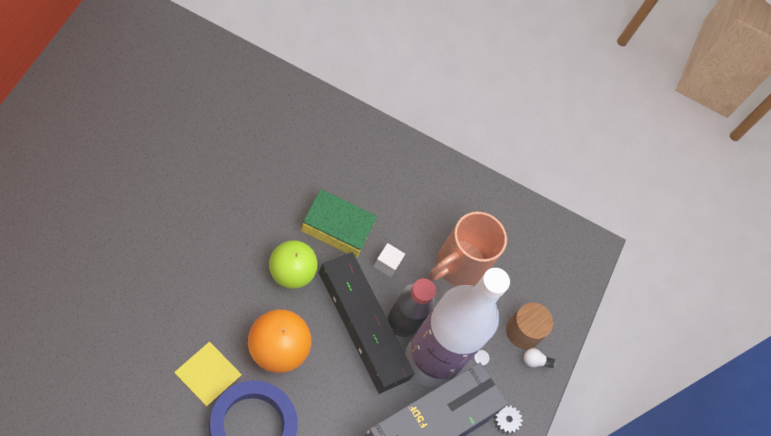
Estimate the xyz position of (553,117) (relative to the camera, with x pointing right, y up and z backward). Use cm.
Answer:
(41.8, 25.1, -276.6)

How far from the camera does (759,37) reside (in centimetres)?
259.8

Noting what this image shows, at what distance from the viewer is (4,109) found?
4.986ft

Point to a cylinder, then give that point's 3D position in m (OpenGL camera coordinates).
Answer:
(529,325), at (0.194, -0.145, -1.495)

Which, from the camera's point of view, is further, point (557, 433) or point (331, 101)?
point (557, 433)

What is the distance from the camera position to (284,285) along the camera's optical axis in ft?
4.819

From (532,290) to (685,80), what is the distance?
56.86 inches

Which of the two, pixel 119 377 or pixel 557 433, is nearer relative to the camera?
pixel 119 377

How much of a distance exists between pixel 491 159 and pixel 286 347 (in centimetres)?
137.9

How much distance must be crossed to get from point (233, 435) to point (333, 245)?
0.971 ft

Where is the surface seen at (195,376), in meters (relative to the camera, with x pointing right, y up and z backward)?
(-0.243, -0.203, -1.420)

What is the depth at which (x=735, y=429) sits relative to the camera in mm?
1646

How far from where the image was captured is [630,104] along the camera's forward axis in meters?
2.832

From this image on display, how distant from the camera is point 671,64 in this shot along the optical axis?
291.3 centimetres

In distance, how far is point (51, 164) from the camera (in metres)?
1.501

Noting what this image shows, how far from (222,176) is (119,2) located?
1.039 ft

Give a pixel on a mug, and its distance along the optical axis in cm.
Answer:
(476, 242), 156.6 cm

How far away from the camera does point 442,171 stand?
162.1cm

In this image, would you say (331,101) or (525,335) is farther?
(331,101)
